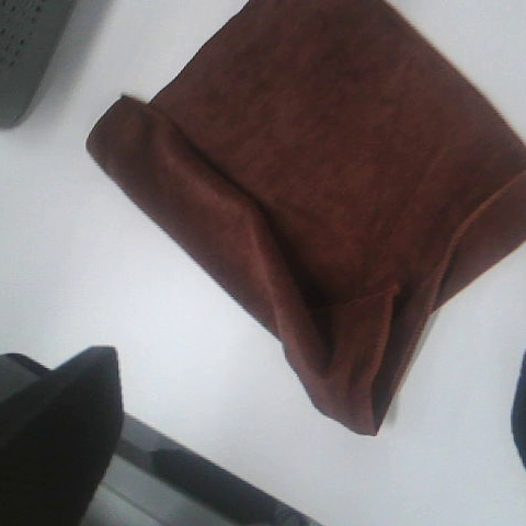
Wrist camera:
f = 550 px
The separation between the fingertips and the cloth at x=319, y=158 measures 11 inches.
